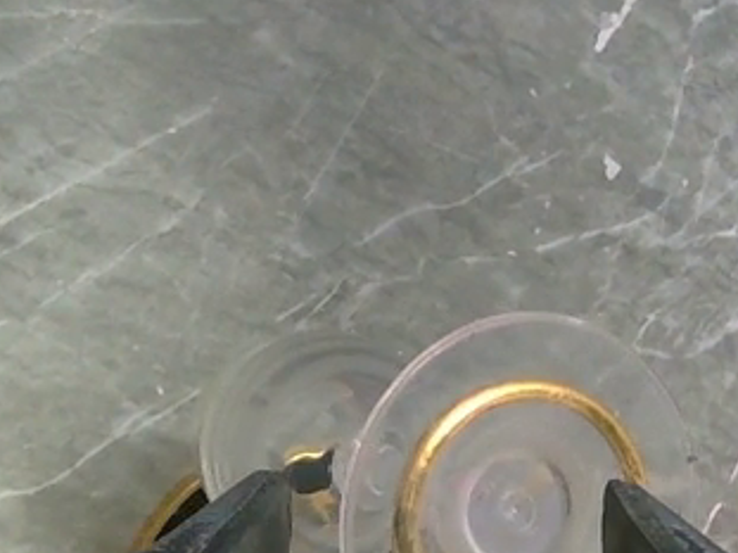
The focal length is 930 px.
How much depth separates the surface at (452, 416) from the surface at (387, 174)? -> approximately 0.322 meters
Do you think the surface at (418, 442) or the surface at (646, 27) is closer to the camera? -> the surface at (418, 442)
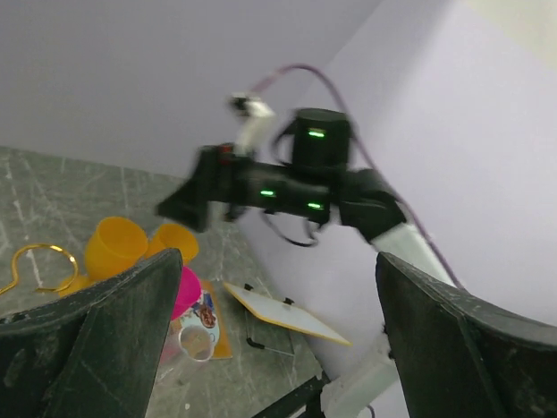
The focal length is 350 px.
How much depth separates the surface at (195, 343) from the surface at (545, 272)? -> approximately 0.214 meters
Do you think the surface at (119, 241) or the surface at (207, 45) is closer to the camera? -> the surface at (119, 241)
